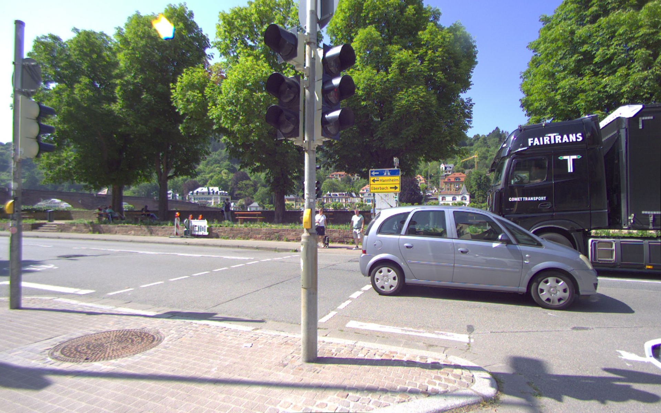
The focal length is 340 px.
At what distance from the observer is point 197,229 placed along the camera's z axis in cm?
2027

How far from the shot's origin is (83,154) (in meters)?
27.6

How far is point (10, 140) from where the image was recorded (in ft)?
16.2

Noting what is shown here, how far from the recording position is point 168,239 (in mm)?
17513

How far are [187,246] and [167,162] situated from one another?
16.9m

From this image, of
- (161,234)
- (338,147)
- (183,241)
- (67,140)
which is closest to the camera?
(183,241)

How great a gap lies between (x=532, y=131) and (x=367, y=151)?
13.6 metres

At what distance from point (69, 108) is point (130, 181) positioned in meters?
12.6

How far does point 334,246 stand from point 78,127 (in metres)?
27.3

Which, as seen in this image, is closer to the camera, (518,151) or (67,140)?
(518,151)

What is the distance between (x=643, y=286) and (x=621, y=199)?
2463 mm

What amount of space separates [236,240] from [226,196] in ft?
31.1

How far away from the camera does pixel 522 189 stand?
899 centimetres

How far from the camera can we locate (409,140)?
22.5m

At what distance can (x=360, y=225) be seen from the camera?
250 inches

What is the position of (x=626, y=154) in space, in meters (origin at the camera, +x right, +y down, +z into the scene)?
(7.26, -1.31, 8.39)

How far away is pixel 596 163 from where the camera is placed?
28.0 ft

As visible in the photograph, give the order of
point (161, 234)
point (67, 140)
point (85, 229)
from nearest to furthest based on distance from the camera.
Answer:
1. point (161, 234)
2. point (85, 229)
3. point (67, 140)

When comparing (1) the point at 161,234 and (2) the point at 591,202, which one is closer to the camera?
(2) the point at 591,202

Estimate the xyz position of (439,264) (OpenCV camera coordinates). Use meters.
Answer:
(1.83, 0.92, 5.82)

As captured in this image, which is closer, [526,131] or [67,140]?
[526,131]

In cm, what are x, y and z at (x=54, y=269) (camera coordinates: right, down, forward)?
(-687, 144, 835)

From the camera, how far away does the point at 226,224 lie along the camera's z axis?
1979 centimetres
